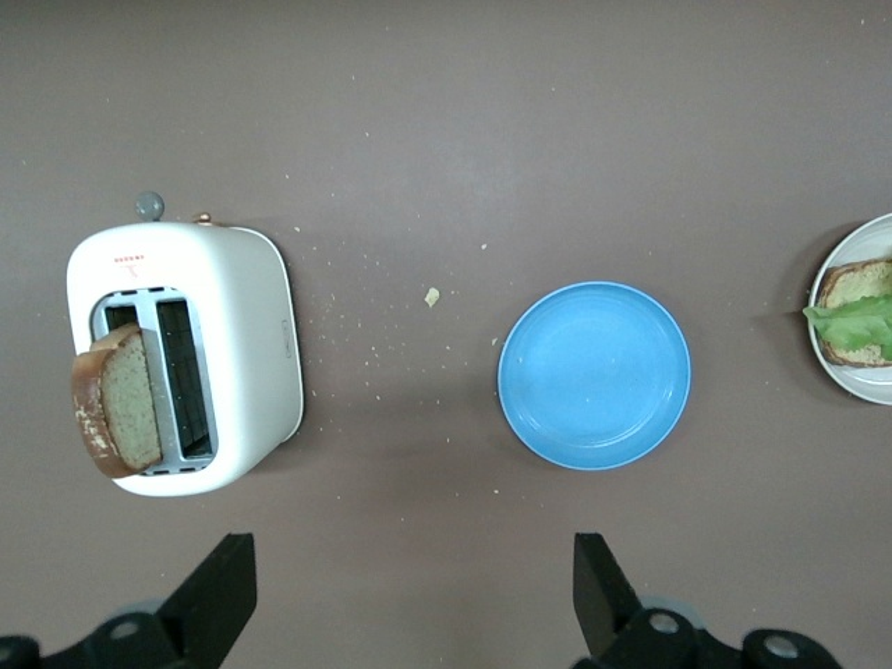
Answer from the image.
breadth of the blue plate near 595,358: 19.9 cm
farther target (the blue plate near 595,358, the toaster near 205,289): the blue plate
